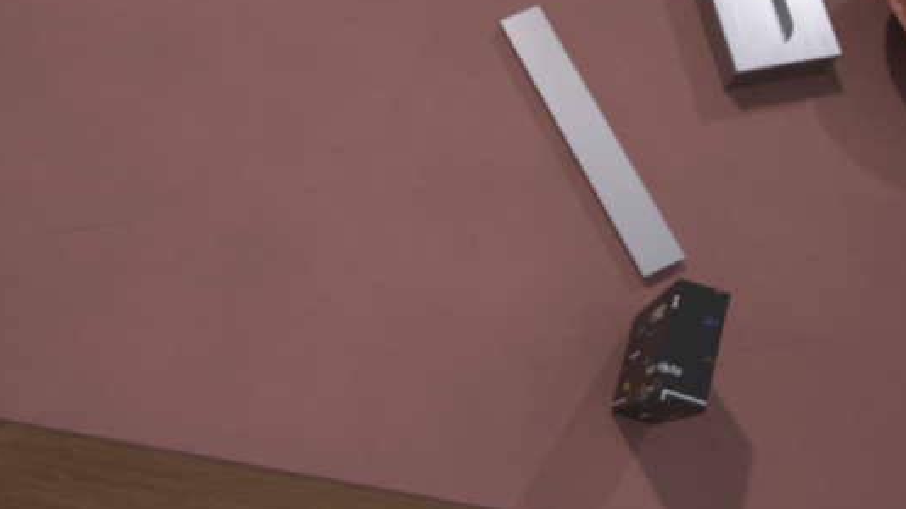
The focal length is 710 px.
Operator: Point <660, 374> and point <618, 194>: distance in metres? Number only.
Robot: 0.10
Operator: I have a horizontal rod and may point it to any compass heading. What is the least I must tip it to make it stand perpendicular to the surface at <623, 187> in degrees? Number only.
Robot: 90
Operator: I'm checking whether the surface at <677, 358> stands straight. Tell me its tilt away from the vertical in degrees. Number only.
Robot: 90
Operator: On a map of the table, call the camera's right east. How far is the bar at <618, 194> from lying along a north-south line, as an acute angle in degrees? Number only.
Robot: 26
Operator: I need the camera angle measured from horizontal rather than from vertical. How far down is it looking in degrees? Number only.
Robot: 73
